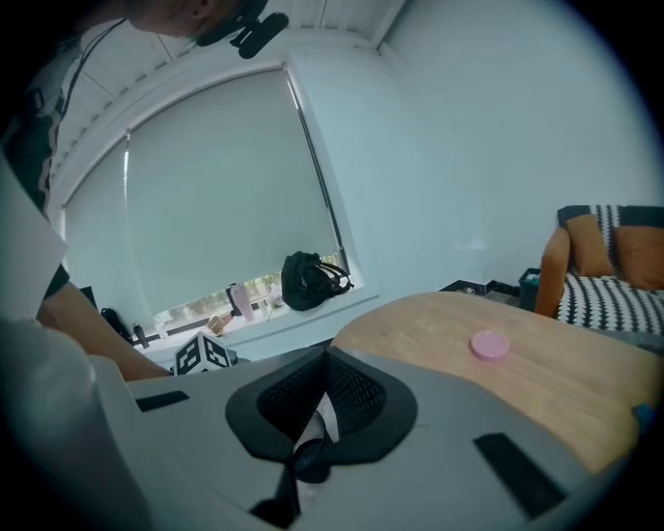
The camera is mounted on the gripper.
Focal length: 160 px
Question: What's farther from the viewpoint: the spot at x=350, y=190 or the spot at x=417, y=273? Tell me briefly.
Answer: It's the spot at x=417, y=273.

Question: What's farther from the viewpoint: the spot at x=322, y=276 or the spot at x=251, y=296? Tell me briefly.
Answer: It's the spot at x=251, y=296.

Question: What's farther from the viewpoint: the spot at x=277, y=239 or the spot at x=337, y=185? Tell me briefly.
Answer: It's the spot at x=277, y=239.

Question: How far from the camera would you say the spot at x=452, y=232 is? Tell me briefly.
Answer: About 112.5cm from the camera.

